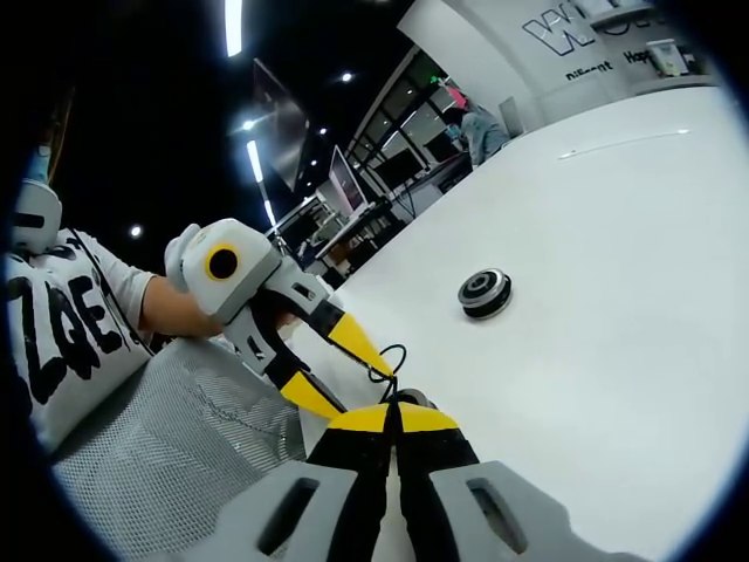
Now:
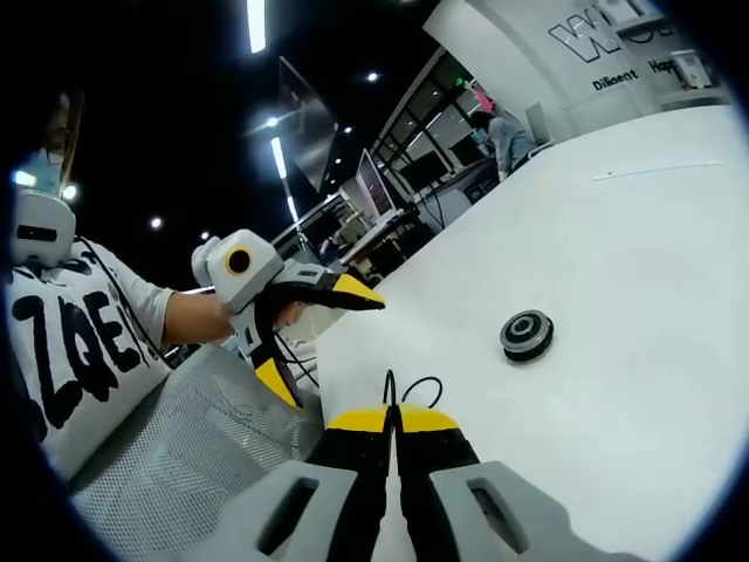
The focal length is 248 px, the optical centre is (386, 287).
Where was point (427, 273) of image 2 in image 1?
[397, 258]
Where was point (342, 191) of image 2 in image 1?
[318, 193]
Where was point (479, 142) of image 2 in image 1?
[453, 138]
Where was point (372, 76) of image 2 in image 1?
[346, 77]
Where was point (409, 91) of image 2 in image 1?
[383, 91]
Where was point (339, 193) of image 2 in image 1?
[316, 196]
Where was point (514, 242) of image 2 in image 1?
[478, 220]
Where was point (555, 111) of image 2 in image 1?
[527, 104]
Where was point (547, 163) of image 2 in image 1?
[517, 148]
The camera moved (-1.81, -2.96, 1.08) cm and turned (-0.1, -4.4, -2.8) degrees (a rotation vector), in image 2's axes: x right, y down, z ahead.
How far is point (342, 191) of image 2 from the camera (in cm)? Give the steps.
Same point in image 1: (318, 193)
Lens distortion: too large to triangulate
Estimated depth ≈ 487.3 cm
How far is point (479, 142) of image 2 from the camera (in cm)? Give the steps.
Same point in image 1: (453, 138)
Lens distortion: too large to triangulate
Estimated depth ≈ 212.7 cm
